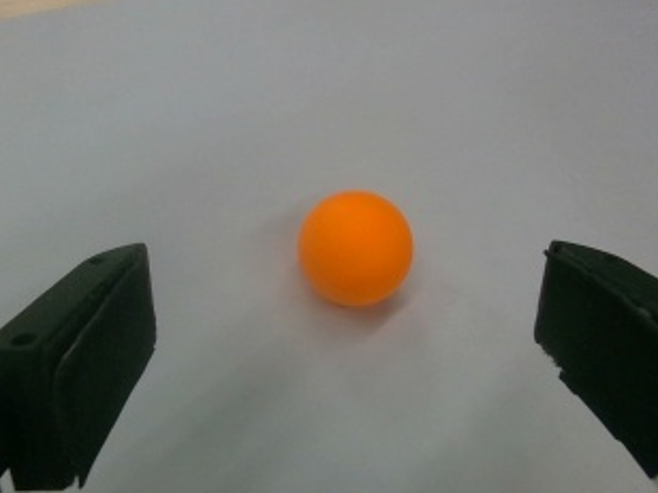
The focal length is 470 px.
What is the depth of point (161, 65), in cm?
23.3
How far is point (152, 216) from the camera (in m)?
0.180
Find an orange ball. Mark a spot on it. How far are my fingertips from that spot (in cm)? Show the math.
Where the fingertips would meet: pixel (338, 267), depth ≈ 11.4 cm
Orange ball: pixel (353, 233), depth ≈ 14.7 cm
Ahead = object depth - fingertip depth = 14.7 - 11.4 = 3.3 cm
Right of the fingertips ≈ 0.8 cm
Down from the fingertips ≈ -0.9 cm
Total distance = √(ahead² + right² + down²) = √(3.3² + 0.8² + (-0.9)²) = 3.5 cm
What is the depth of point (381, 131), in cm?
23.1
